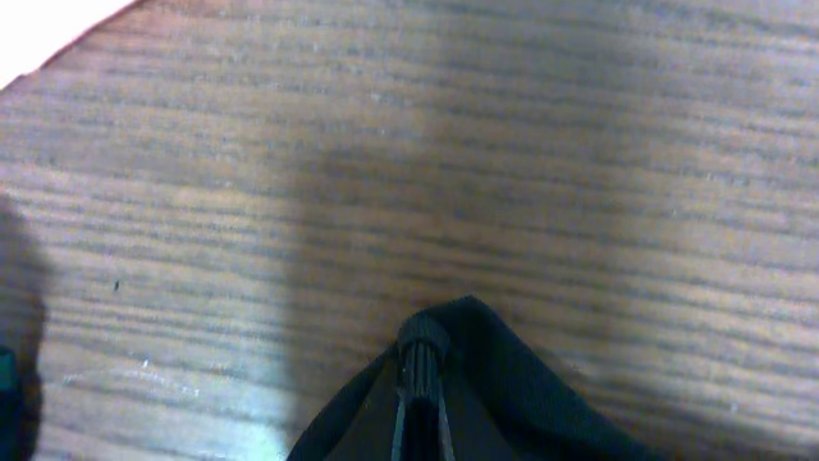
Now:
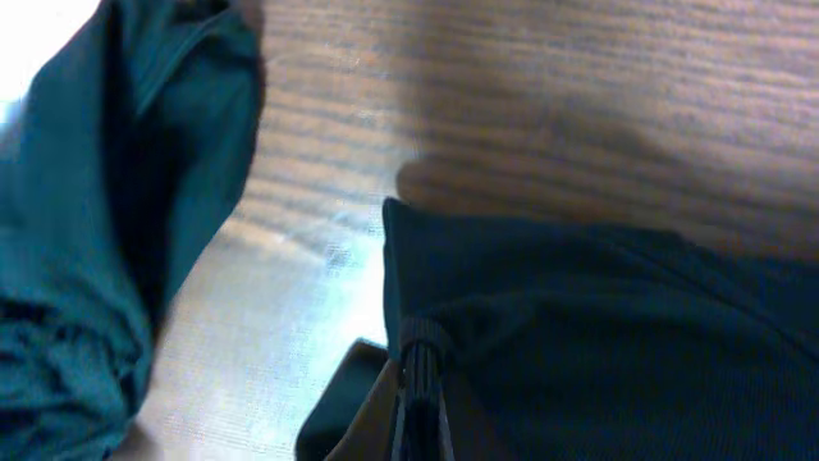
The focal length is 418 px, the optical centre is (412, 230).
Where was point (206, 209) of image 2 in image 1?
out of view
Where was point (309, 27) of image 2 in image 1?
[120, 332]
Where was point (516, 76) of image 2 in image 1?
hidden
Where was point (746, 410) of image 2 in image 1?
out of view
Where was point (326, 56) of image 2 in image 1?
[147, 379]
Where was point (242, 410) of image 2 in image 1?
out of view
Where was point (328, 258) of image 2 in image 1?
out of view
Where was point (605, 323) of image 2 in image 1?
out of view
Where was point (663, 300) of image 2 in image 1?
out of view
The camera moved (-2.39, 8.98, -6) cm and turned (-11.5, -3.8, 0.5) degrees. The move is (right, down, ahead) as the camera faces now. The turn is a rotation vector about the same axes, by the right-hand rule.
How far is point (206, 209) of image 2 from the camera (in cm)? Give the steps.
Match in image 1: out of view, so can't triangulate
Depth ≈ 18.2 cm
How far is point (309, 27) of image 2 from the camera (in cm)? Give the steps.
Match in image 1: (120, 332)
Lens distortion: small
Without the rotation = (120, 332) rotated by (11.5, 3.8, -0.5) degrees = (167, 246)
Disparity in y = 246 − 27 = 219 px
Pixels from centre = 246 − 230 = 16 px
Depth = (focal length × move down − pixels from centre × move ahead) / disparity = (418 × 8.98 − 16 × (-6)) / 219 = (3753.64 − (-96)) / 219 = 3849.64 / 219 = 17.6 cm
